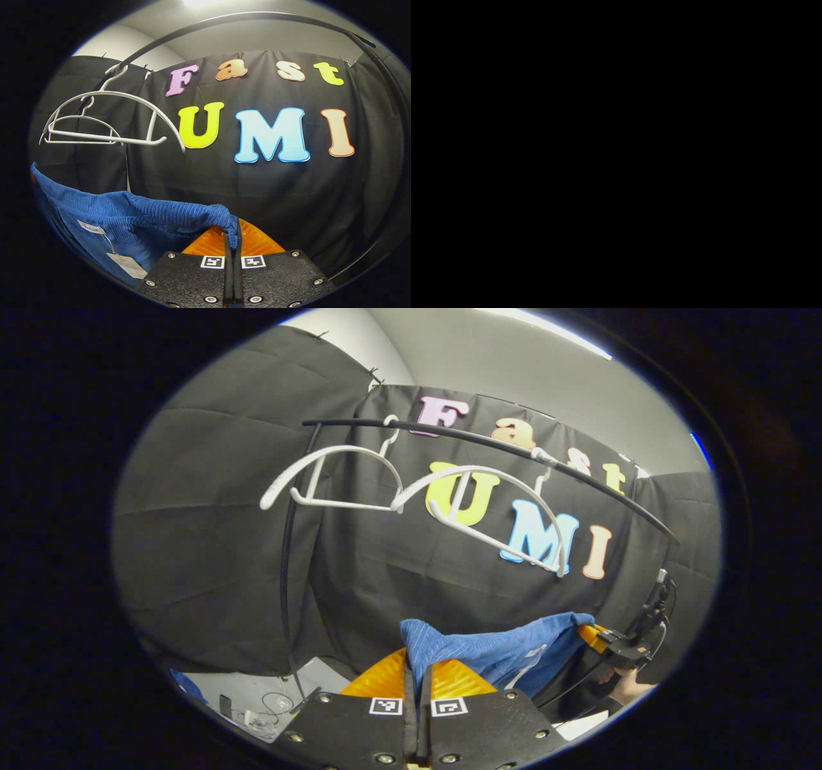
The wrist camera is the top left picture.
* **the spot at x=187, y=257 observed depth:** 6 cm
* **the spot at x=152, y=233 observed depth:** 15 cm
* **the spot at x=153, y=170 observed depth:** 94 cm
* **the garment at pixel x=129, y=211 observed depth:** 14 cm
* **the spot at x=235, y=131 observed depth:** 68 cm
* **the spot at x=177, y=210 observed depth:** 12 cm
